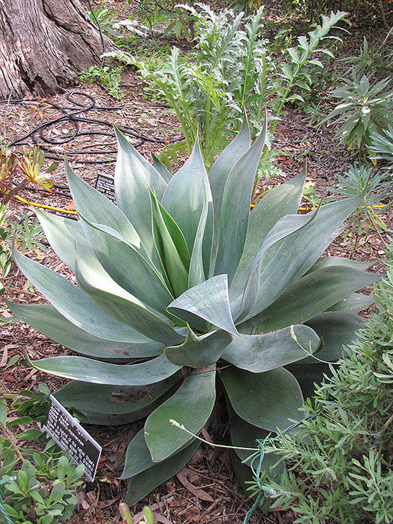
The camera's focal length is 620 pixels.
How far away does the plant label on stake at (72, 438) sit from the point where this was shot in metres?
The plant label on stake at (72, 438) sits 1.22 m from the camera.
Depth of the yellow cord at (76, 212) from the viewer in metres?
Relative to the camera, the yellow cord at (76, 212) sits at a depth of 2.00 m.
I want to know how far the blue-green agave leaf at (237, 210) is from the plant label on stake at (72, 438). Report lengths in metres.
Measured in 3D, the distance from the blue-green agave leaf at (237, 210) to the plant label on stake at (72, 438) is 0.59 m.
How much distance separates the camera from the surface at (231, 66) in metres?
Seen from the camera, the surface at (231, 66) lies at a depth of 2.03 m.
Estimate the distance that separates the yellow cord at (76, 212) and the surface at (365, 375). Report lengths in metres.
The direct distance between the yellow cord at (76, 212) and the surface at (365, 375) works out to 1.24 m.
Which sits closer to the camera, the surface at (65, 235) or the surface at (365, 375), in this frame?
Of the surface at (365, 375) and the surface at (65, 235), the one nearer the lens is the surface at (365, 375).
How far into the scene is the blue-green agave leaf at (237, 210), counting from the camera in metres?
The camera sees the blue-green agave leaf at (237, 210) at a depth of 1.39 m.
